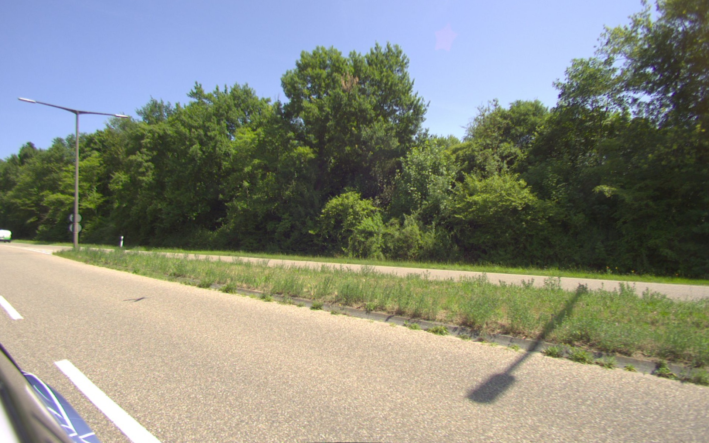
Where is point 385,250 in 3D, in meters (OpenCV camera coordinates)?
(2.20, 1.80, 22.22)

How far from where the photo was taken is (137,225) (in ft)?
141

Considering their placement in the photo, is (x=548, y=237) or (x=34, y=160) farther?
(x=34, y=160)

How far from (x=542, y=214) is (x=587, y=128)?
5.89m

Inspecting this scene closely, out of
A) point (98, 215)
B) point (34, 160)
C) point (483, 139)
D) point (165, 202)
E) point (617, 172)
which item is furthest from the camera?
point (34, 160)

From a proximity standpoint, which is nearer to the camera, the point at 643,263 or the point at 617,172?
the point at 643,263

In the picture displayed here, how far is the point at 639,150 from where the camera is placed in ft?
59.1

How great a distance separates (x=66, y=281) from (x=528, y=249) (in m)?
19.9

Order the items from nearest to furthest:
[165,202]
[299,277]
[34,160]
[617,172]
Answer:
[299,277]
[617,172]
[165,202]
[34,160]

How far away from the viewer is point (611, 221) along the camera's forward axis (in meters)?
17.4

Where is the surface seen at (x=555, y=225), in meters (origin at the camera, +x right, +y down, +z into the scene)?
(10.02, 0.23, 17.88)

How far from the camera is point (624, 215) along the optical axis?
16758mm

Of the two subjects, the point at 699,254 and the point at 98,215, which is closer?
the point at 699,254

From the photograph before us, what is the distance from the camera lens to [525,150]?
2260 cm

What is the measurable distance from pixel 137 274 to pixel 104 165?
49.8m

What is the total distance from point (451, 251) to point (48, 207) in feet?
198

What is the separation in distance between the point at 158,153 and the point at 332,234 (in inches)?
1059

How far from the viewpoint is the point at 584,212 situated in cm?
1760

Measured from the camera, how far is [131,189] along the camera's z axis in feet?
136

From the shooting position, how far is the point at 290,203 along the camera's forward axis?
109ft

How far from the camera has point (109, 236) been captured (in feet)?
151

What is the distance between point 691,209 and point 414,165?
13736 mm

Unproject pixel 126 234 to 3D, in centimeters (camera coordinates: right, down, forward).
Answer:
(-2672, 169, 4426)
